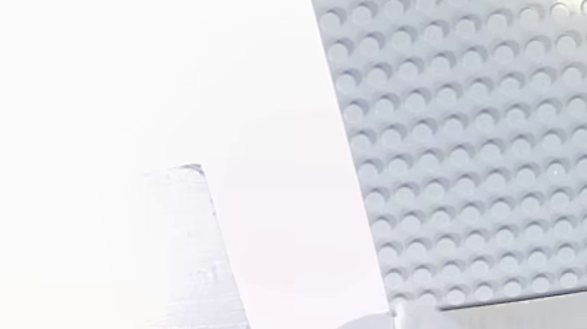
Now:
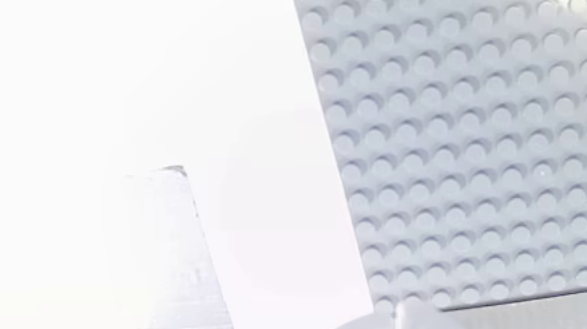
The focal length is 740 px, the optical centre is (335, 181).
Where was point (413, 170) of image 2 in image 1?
[429, 169]
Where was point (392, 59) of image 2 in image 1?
[408, 60]
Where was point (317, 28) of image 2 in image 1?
[335, 29]
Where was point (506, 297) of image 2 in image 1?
[519, 294]
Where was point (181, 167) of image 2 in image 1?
[198, 166]
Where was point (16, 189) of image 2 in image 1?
[31, 187]
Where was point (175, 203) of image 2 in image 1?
[192, 202]
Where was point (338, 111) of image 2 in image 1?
[356, 111]
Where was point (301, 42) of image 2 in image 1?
[319, 42]
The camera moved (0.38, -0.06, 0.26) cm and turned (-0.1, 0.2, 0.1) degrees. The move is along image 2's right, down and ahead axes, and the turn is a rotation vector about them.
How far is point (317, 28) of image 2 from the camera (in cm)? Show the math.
Same point in image 1: (335, 29)
Lens distortion: small
Corrected for the turn = (335, 29) rotated by (0.1, -0.2, -0.1) degrees = (332, 28)
Disparity in x = 332 - 317 = 15 px
Pixels from centre = 332 - 335 = -3 px
Depth = (focal length × move right - pixels from centre × move ahead) / disparity = (740 × 0.38 - (-3) × 0.26) / 15 = (281.2 - (-0.78)) / 15 = 281.98 / 15 = 18.8 cm
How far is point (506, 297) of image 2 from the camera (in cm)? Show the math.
Same point in image 1: (519, 294)
Lens distortion: too large to triangulate
Depth by eye ≈ 19.5 cm
